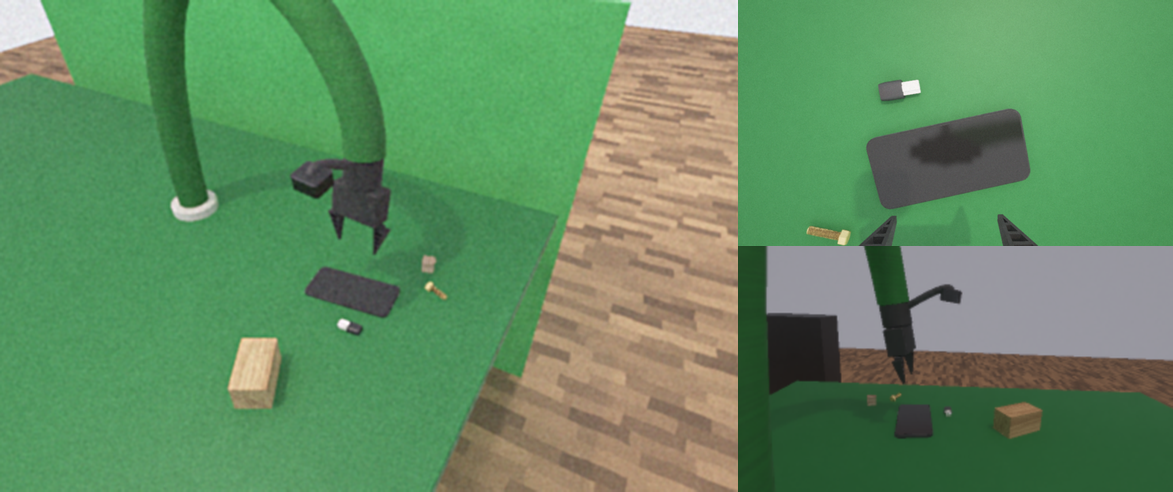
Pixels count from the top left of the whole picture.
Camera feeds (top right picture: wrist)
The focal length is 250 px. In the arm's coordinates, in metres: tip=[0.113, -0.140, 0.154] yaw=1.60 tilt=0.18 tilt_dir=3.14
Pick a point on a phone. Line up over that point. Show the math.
Phone: pixel (949, 158)
Where the gripper would land: (946, 174)
Error right in the picture ≈ 0.001 m
Error up in the picture ≈ 0.016 m
Picture right, in the arm's axes = (cos(yaw), sin(yaw)) = (cos(1.60), sin(1.60)) = (-0.029, 1.000)
Picture up, in the arm's axes = (-sin(yaw), cos(yaw)) = (-1.000, -0.029)
Move = error right * picture right + error up * picture up = 0.001 * (-0.029, 1.000) + 0.016 * (-1.000, -0.029) = (-0.016, 0.001) m
Goal = tip + move = (0.113, -0.140) + (-0.016, 0.001) = (0.097, -0.139) m
Length of the move = sqrt((-0.016)^2 + 0.001^2) = 0.016 m
Lined up before moving (within 0.02 m)? 0.016 < 0.02, so yes
